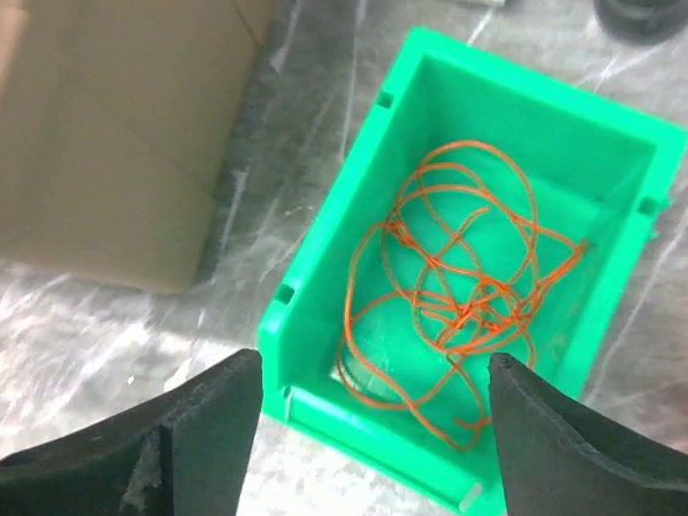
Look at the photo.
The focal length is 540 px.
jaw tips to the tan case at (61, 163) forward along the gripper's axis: 6 cm.
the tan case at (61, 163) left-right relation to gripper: Left.
